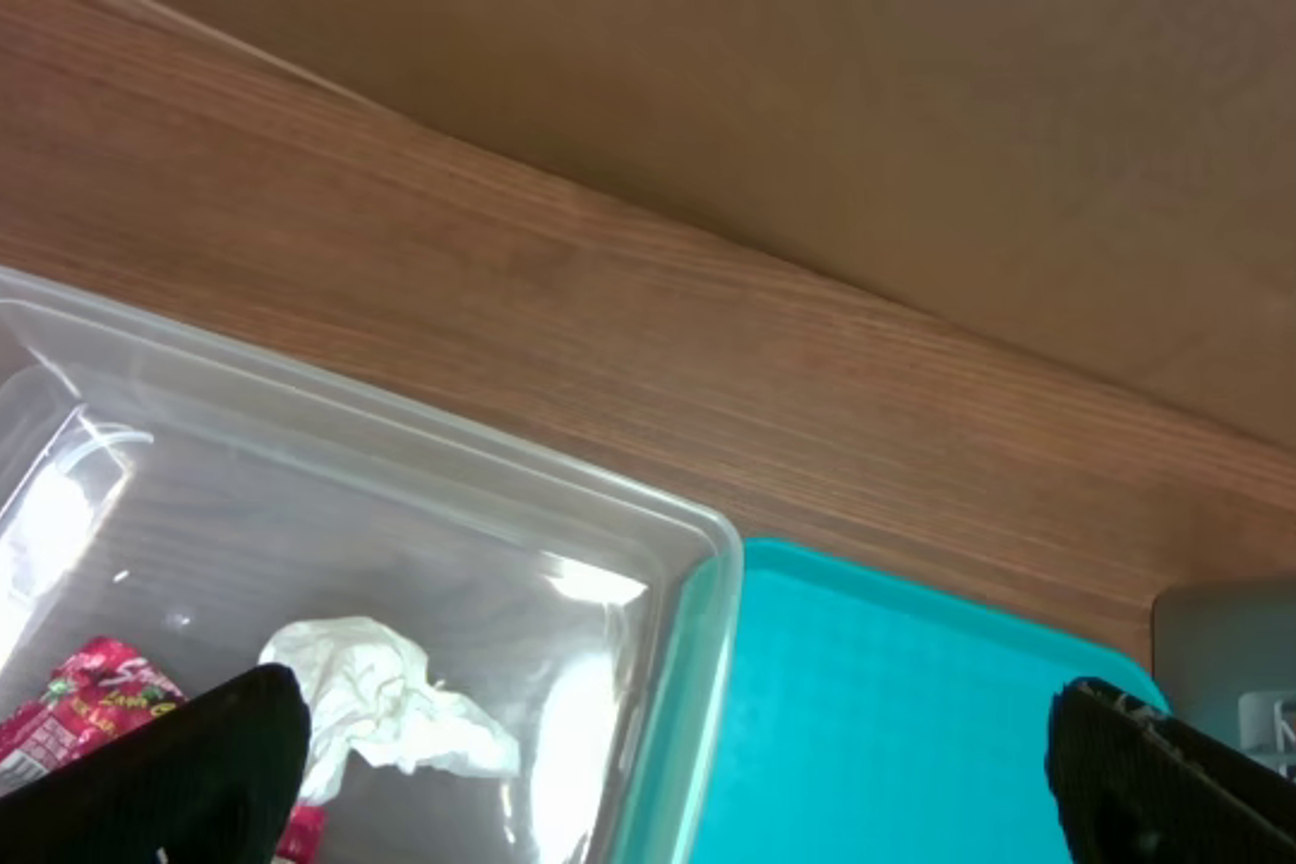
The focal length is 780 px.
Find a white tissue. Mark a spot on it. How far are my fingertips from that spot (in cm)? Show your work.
Where the fingertips would meet: at (674, 710), depth ≈ 9.5 cm
White tissue: at (409, 723), depth ≈ 31.9 cm
Ahead = object depth - fingertip depth = 31.9 - 9.5 = 22.4 cm
Right of the fingertips ≈ -11.1 cm
Down from the fingertips ≈ 8.5 cm
Distance = sqrt(ahead^2 + right^2 + down^2) = sqrt(22.4^2 + (-11.1)^2 + 8.5^2) = 26.4 cm
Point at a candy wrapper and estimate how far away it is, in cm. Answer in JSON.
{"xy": [111, 694], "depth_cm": 30.5}
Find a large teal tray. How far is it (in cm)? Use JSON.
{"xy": [896, 682], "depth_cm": 42.7}
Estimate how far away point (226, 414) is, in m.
0.365
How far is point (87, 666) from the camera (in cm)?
30.9
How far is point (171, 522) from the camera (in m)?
0.356
